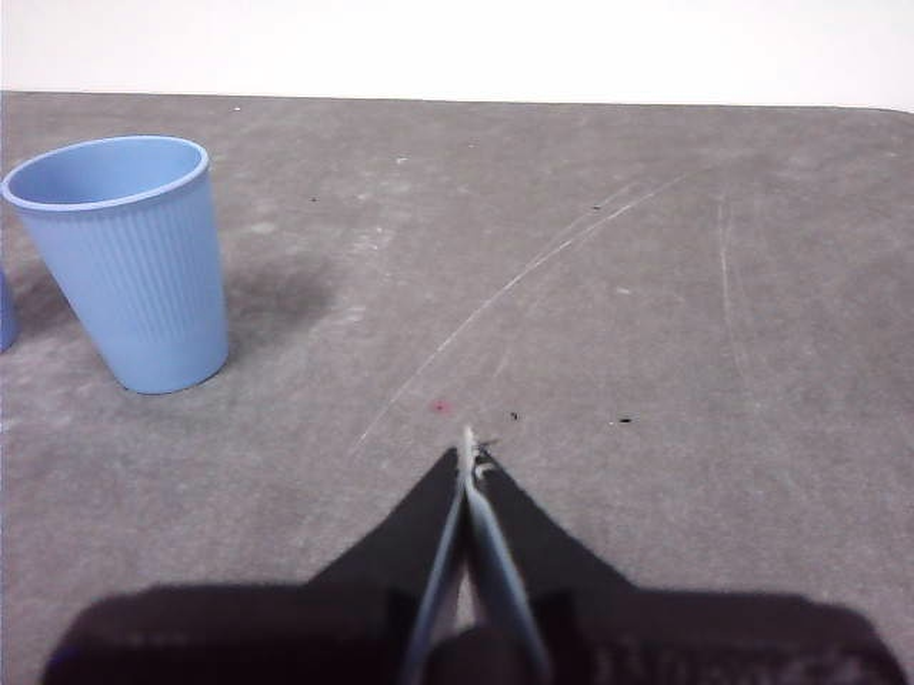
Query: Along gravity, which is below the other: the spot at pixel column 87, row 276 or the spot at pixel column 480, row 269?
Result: spot at pixel column 480, row 269
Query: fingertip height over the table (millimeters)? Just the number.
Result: 110
